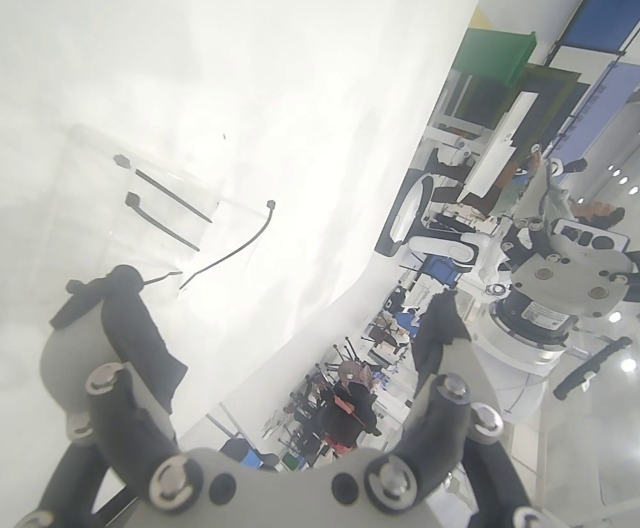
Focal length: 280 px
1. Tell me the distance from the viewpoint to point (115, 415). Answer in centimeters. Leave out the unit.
6.3
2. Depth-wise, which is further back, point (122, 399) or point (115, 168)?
point (115, 168)
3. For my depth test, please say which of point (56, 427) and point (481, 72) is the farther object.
point (481, 72)
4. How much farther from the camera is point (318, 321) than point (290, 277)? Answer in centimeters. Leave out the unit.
270.4
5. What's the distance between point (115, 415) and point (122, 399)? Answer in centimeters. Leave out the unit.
0.4
